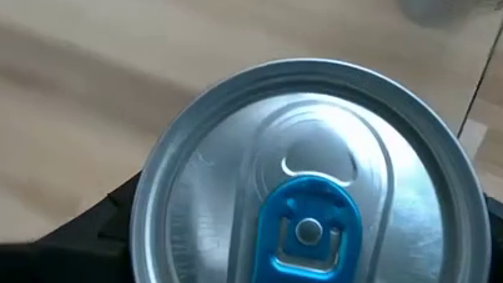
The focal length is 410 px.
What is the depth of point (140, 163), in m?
0.351
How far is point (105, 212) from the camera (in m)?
0.068
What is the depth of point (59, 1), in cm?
30.8
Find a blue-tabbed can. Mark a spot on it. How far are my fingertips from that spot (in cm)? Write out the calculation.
Where the fingertips would meet: pixel (293, 161), depth ≈ 10.9 cm
Blue-tabbed can: pixel (308, 203), depth ≈ 6.6 cm
Forward = object depth - fingertip depth = 6.6 - 10.9 = -4.3 cm
Right of the fingertips ≈ -0.2 cm
Down from the fingertips ≈ 0.0 cm
Distance = √(forward² + right² + down²) = √((-4.3)² + (-0.2)² + 0.0²) = 4.3 cm
